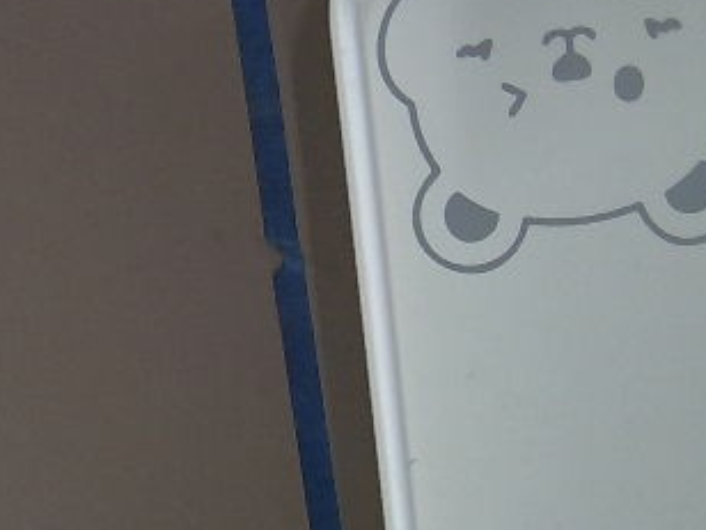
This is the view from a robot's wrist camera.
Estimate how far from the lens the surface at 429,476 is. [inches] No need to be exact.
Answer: 13 in
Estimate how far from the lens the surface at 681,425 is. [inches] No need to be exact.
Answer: 14 in
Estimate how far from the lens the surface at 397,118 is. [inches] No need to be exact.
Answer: 13 in
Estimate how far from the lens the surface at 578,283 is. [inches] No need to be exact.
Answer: 13 in
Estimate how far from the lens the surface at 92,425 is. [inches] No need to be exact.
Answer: 13 in
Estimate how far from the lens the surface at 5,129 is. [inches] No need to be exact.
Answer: 12 in
